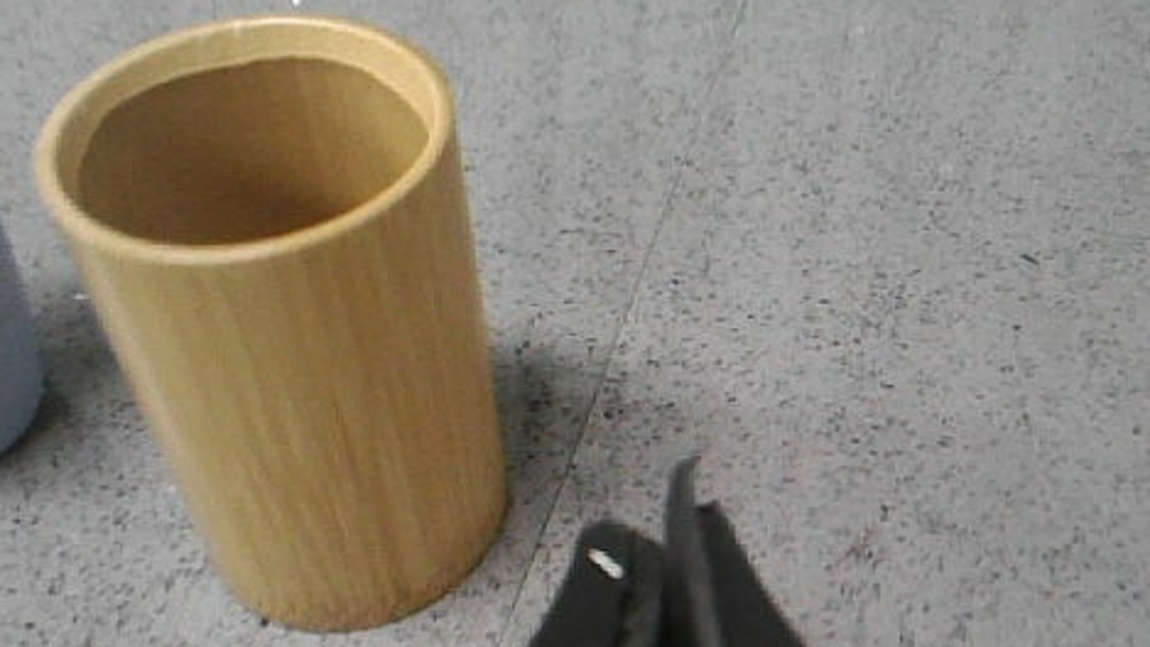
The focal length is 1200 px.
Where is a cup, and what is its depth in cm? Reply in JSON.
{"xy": [253, 175], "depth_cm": 28.9}
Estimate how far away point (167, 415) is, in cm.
25.3
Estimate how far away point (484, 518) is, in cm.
31.2
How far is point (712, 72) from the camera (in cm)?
48.6
